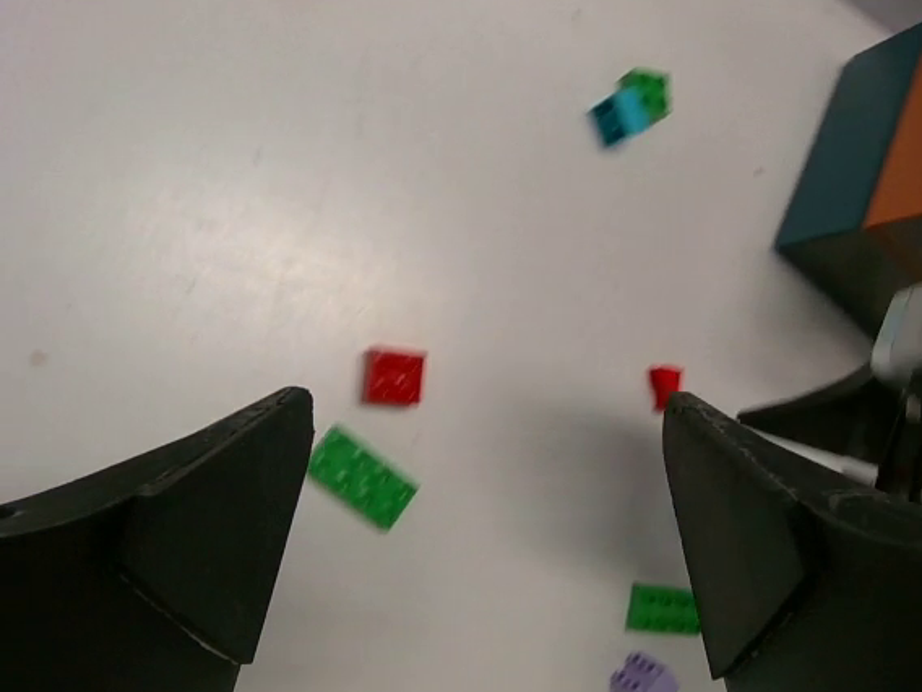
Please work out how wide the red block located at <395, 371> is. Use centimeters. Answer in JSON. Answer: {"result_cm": 3.3}
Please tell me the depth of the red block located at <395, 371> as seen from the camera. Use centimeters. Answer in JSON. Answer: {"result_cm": 37.1}
